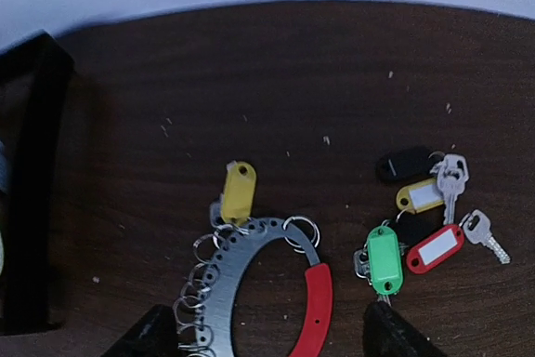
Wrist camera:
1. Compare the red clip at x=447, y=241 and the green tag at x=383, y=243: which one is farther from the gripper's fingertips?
the red clip
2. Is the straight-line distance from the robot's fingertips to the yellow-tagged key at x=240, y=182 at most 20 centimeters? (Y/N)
Y
